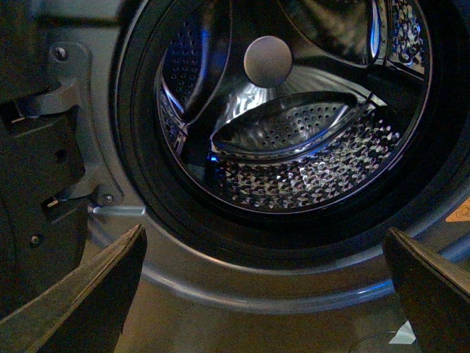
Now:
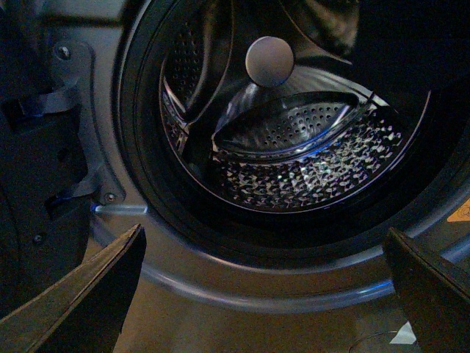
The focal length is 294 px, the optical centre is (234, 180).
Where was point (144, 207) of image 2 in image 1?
[142, 208]
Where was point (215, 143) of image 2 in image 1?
[214, 144]
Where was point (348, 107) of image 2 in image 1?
[347, 107]
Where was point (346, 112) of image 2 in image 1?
[345, 112]
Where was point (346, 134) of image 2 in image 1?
[344, 134]
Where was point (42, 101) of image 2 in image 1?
[39, 102]
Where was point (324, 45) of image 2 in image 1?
[322, 45]
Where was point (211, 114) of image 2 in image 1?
[210, 114]
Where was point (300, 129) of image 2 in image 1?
[299, 129]
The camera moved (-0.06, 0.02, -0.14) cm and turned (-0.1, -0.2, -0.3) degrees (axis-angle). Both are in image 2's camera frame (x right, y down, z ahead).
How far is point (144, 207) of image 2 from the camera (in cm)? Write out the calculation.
In image 1: (142, 208)
Lens distortion: small
Corrected for the turn = (142, 208) rotated by (0.1, 0.2, 0.3) degrees = (143, 207)
Disparity in x = 143 − 144 = -1 px, too small to triangulate
Depth by eye ≈ 31.4 cm
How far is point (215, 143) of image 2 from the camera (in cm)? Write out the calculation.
In image 1: (214, 144)
Lens distortion: small
Corrected for the turn = (214, 144) rotated by (0.1, 0.2, 0.3) degrees = (215, 143)
Disparity in x = 215 − 215 = 0 px, too small to triangulate
Depth by eye ≈ 72.7 cm
